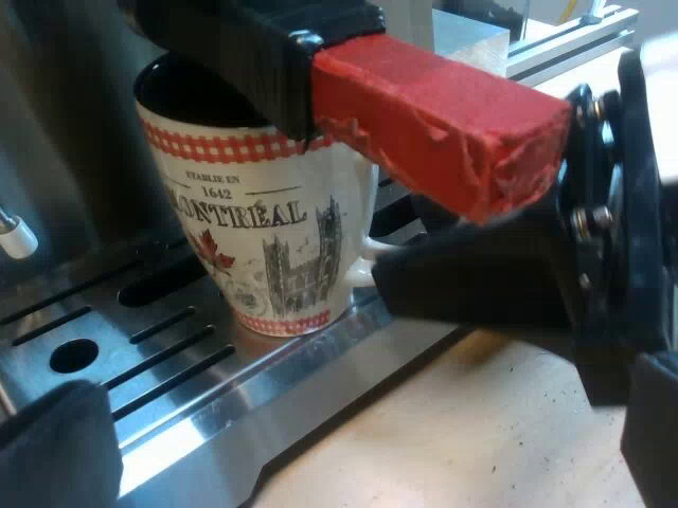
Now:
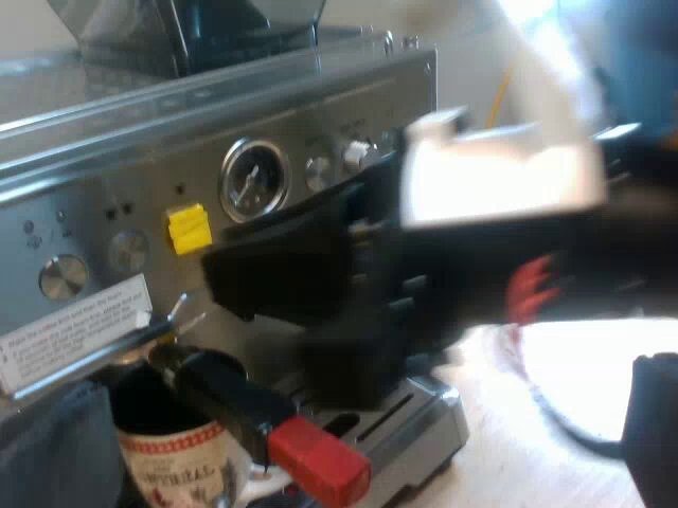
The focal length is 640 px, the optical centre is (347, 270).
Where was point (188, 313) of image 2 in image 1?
out of view
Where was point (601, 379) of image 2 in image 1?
out of view
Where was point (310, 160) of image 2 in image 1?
out of view
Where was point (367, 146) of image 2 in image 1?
out of view
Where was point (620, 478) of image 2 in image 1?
out of view
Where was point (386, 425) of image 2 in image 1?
hidden
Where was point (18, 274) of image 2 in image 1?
out of view
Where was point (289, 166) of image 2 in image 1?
out of view
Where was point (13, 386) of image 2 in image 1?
out of view
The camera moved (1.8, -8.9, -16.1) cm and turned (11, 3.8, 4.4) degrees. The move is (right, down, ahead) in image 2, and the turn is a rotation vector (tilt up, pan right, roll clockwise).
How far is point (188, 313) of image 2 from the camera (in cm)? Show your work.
Same point in image 1: out of view, so can't triangulate
Depth by eye ≈ 31.5 cm
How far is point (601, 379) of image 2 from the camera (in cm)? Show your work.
Same point in image 1: out of view, so can't triangulate
Depth by eye ≈ 59.5 cm
